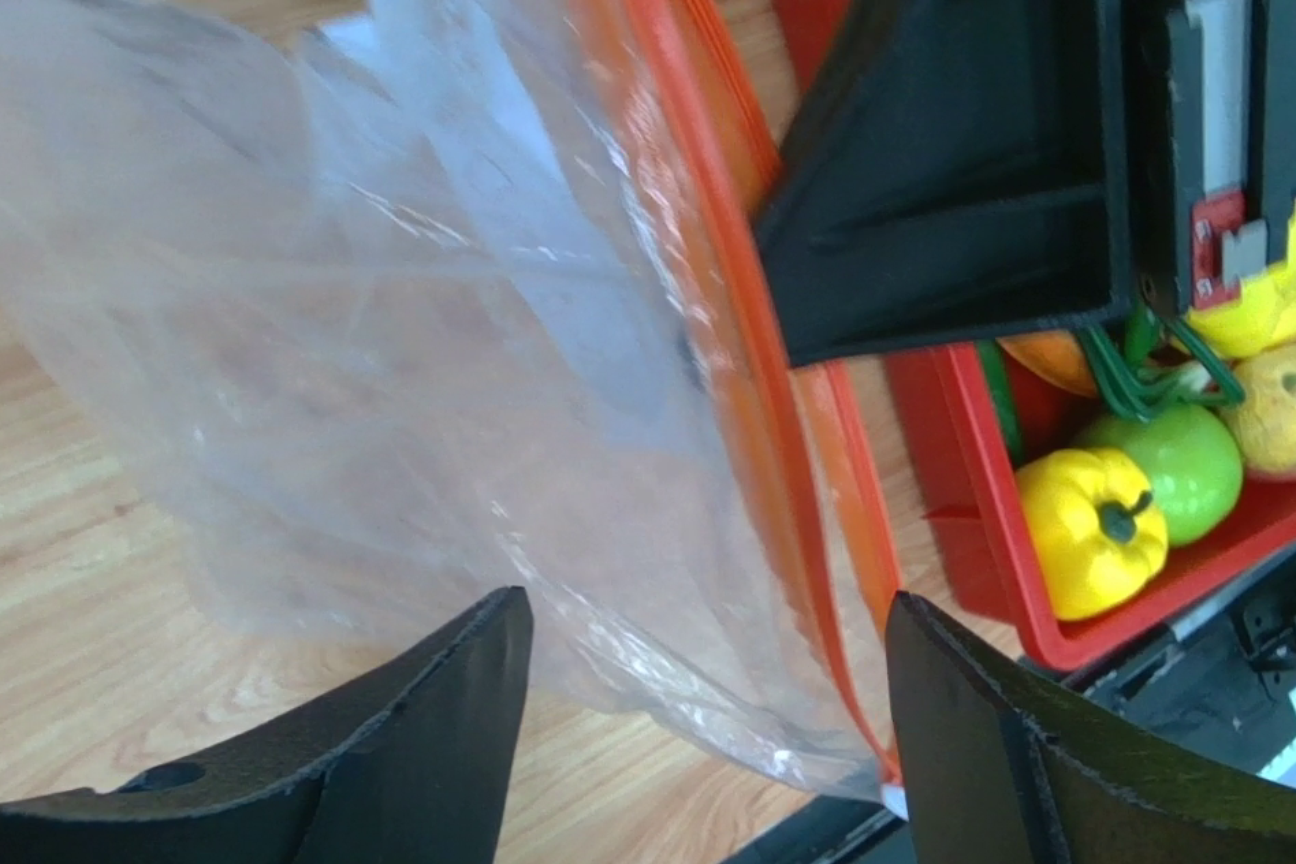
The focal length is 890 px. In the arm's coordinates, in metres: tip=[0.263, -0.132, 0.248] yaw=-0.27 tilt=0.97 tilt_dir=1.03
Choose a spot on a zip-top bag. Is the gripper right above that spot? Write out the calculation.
Zip-top bag: pixel (339, 410)
Spot straight below the gripper: (498, 567)
Gap right in the image ≈ -0.064 m
Gap up in the image ≈ 0.061 m
Image right, in the arm's axes = (cos(yaw), sin(yaw)) = (cos(-0.27), sin(-0.27)) = (0.964, -0.267)
Image up, in the arm's axes = (-sin(yaw), cos(yaw)) = (0.267, 0.964)
Move = gap right × image right + gap up × image up = -0.064 × (0.964, -0.267) + 0.061 × (0.267, 0.964) = (-0.045, 0.076) m
New position = tip + move = (0.263, -0.132) + (-0.045, 0.076) = (0.218, -0.056) m
Distance to move = √((-0.045)² + 0.076²) = 0.088 m
Lined up (within 0.02 m)? 0.088 ≥ 0.02, so no
